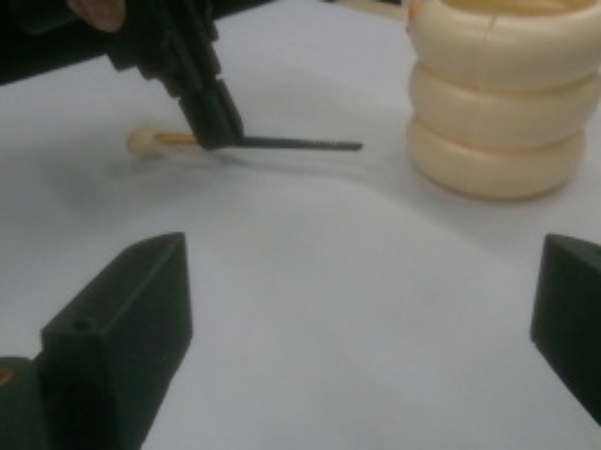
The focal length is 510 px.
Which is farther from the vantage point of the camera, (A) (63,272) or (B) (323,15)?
(B) (323,15)

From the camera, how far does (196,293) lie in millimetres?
246

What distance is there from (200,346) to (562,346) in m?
0.161

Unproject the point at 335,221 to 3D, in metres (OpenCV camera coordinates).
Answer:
(0.020, -0.002, 0.280)

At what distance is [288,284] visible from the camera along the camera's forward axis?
246 millimetres

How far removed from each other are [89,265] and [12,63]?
0.586 m

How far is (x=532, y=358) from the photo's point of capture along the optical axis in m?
0.199

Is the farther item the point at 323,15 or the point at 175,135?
the point at 323,15

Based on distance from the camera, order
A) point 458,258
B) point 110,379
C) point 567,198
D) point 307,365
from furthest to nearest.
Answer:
1. point 567,198
2. point 458,258
3. point 307,365
4. point 110,379

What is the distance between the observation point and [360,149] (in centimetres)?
32.3

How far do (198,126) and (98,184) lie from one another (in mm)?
77

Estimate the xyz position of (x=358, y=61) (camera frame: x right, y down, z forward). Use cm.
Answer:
(5.3, -14.9, 45.9)

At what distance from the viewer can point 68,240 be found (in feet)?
0.945

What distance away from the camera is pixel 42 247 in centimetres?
28.6

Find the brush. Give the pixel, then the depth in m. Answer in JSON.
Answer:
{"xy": [300, 144], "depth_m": 0.324}

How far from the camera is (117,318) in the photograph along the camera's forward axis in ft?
0.228

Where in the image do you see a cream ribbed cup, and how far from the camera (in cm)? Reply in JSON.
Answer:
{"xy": [511, 82], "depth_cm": 23.2}

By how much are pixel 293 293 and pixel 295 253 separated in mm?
28

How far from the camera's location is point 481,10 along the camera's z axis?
0.947 ft
